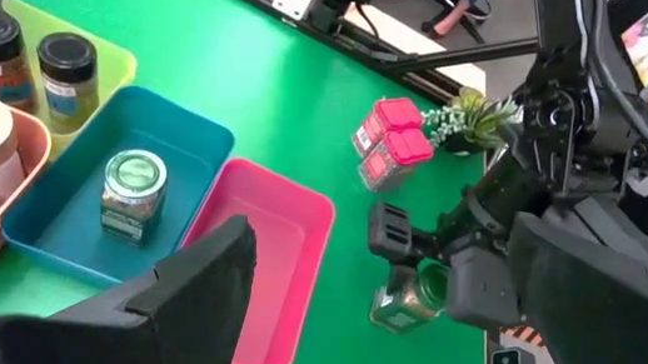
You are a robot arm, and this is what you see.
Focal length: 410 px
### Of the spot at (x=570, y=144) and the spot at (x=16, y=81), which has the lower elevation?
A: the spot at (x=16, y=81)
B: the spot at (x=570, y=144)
A: the spot at (x=16, y=81)

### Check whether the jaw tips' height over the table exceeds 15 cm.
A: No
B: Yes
B: Yes

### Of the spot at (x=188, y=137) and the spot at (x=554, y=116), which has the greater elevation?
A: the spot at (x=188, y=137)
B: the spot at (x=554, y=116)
B: the spot at (x=554, y=116)

